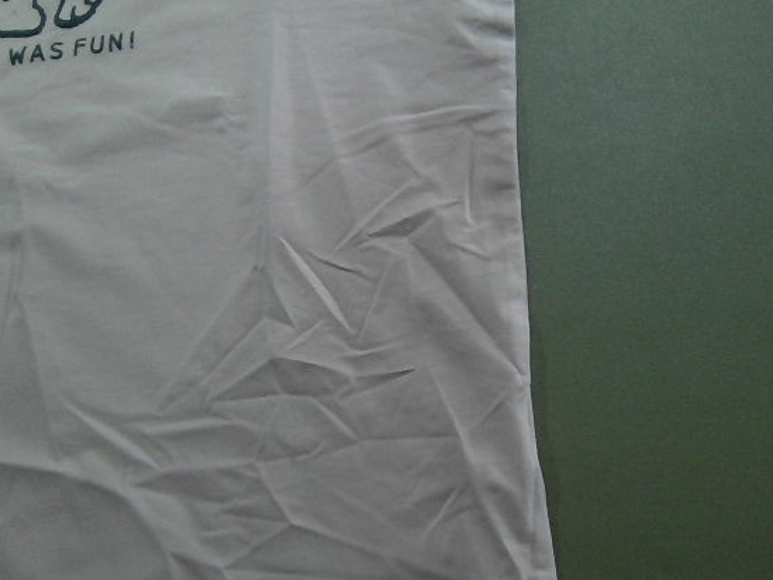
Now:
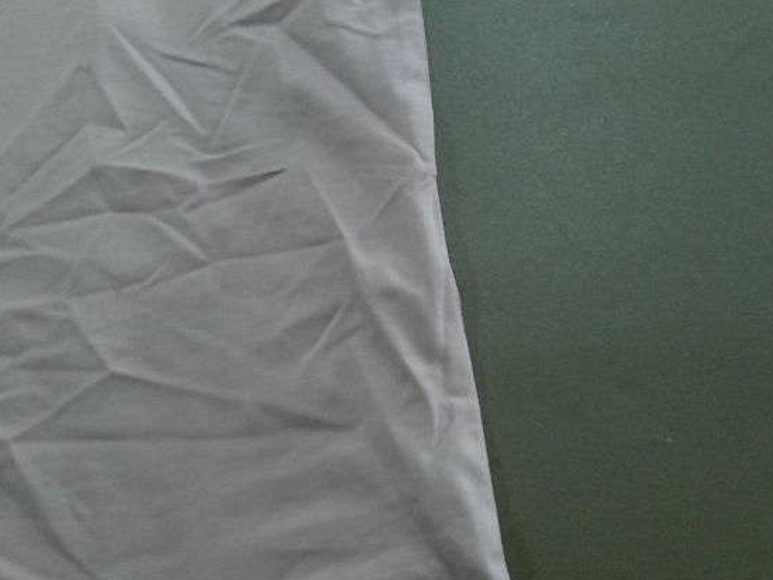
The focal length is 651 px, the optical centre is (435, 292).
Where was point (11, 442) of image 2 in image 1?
[224, 569]
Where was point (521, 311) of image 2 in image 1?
[591, 502]
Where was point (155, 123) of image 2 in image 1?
[315, 321]
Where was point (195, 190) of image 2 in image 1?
[346, 382]
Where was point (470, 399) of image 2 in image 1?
[550, 571]
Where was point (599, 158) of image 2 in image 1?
[660, 375]
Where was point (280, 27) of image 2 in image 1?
[409, 240]
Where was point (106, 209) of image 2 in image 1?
[281, 391]
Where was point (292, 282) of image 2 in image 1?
[419, 463]
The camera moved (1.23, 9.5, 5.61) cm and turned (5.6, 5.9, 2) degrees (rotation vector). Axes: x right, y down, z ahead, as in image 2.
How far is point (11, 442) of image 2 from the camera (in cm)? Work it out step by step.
Match in image 1: (224, 569)
Lens distortion: small
Corrected for the turn = (224, 569) rotated by (-5.6, -5.9, -2) degrees = (146, 670)
Disparity in y = 670 − 442 = 228 px
Pixels from centre = 670 − 292 = 378 px
Depth = (focal length × move down − pixels from centre × move ahead) / disparity = (651 × 9.5 − 378 × 5.61) / 228 = (6184.5 − 2120.58) / 228 = 4063.92 / 228 = 17.8 cm
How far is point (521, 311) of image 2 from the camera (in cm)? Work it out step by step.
Match in image 1: (591, 502)
Lens distortion: small
Corrected for the turn = (591, 502) rotated by (-5.6, -5.9, -2) degrees = (534, 565)
Disparity in y = 565 − 311 = 254 px
Pixels from centre = 565 − 292 = 273 px
Depth = (focal length × move down − pixels from centre × move ahead) / disparity = (651 × 9.5 − 273 × 5.61) / 254 = (6184.5 − 1531.53) / 254 = 4652.97 / 254 = 18.3 cm
